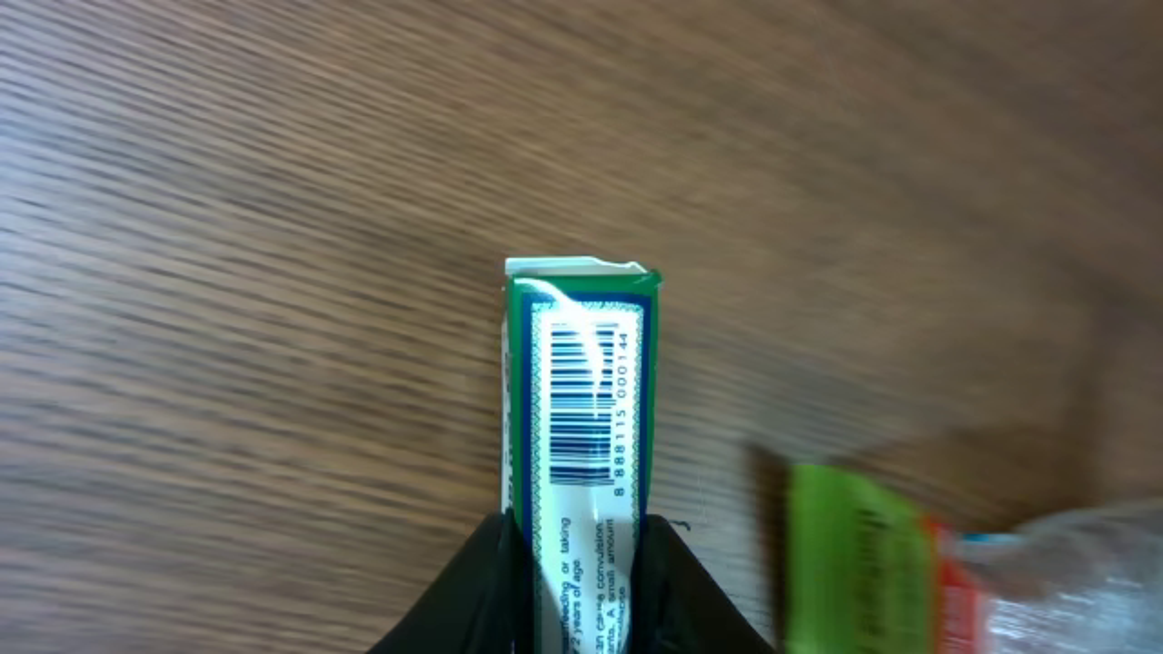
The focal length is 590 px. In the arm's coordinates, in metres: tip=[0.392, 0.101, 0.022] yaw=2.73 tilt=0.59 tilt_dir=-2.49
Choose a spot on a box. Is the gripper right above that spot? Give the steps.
Box: pixel (578, 415)
Where the gripper would land: (574, 541)
Offset right in the image ≈ -0.005 m
Offset up in the image ≈ 0.022 m
Image right, in the arm's axes = (cos(yaw), sin(yaw)) = (cos(2.73), sin(2.73)) = (-0.916, 0.400)
Image up, in the arm's axes = (-sin(yaw), cos(yaw)) = (-0.400, -0.916)
Move = offset right × image right + offset up × image up = -0.005 × (-0.916, 0.400) + 0.022 × (-0.400, -0.916) = (-0.004, -0.022) m
Goal = tip + move = (0.392, 0.101) + (-0.004, -0.022) = (0.388, 0.079) m
Length of the move = √((-0.004)² + (-0.022)²) = 0.022 m
Lined up (within 0.02 m)? 0.022 ≥ 0.02, so no
